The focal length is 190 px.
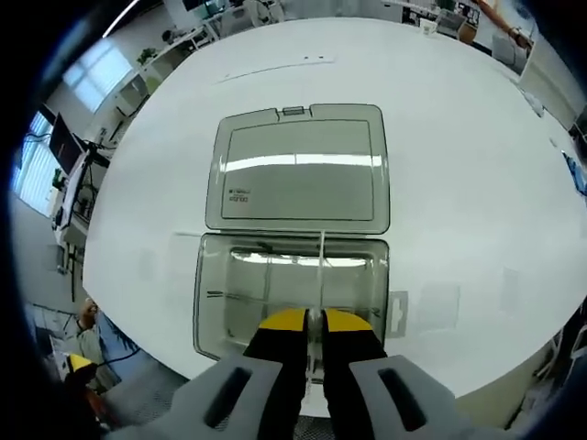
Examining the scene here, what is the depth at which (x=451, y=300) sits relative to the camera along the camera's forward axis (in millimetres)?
149

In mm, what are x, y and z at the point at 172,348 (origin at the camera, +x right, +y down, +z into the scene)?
(-184, 170, 172)

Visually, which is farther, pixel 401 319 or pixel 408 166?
pixel 408 166

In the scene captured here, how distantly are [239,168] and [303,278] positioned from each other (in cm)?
12.2

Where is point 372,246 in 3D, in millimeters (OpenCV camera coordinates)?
(50, 17, 142)

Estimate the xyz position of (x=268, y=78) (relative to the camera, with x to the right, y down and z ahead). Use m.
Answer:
(-0.081, -0.297, 0.305)

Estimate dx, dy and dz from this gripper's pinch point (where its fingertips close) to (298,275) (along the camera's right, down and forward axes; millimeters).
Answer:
(-21, -6, 54)

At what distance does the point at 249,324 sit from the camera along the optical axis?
17.2cm

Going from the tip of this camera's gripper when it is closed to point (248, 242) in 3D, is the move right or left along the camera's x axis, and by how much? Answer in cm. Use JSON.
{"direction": "left", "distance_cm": 6.9}

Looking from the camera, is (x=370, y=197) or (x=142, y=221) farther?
(x=142, y=221)

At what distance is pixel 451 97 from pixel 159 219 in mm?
563

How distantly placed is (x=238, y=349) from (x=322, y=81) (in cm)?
41.6

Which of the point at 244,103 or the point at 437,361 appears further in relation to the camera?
the point at 244,103

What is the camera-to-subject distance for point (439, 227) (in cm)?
17.5

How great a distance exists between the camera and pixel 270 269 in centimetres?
18.7

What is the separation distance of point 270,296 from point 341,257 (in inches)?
3.16

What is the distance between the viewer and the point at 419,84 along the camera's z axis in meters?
0.250

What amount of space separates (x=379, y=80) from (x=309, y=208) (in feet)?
0.974

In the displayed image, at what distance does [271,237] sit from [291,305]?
7.1 centimetres

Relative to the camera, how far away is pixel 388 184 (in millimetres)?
146

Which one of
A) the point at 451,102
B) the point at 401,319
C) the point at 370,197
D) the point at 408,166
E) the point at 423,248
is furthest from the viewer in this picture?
the point at 451,102

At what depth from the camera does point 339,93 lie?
25.8cm

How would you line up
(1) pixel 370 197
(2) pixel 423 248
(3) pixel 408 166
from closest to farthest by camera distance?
(1) pixel 370 197 → (2) pixel 423 248 → (3) pixel 408 166

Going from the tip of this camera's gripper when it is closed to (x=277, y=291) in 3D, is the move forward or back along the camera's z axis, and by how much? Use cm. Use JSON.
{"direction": "forward", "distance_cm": 5.2}

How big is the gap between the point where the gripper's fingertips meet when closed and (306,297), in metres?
0.050

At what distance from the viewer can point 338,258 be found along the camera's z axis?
181 mm

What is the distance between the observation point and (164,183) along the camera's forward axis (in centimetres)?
25.7
